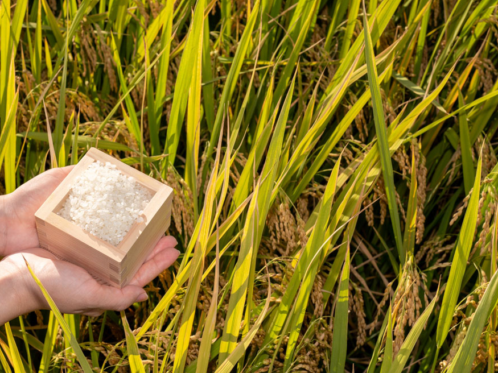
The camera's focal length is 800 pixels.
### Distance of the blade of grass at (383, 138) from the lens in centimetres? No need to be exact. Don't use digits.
Sixty-one centimetres.

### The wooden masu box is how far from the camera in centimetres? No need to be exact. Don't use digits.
Sixty-three centimetres.

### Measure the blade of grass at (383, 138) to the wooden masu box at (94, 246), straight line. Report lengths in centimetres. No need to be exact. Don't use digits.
Twenty-four centimetres.

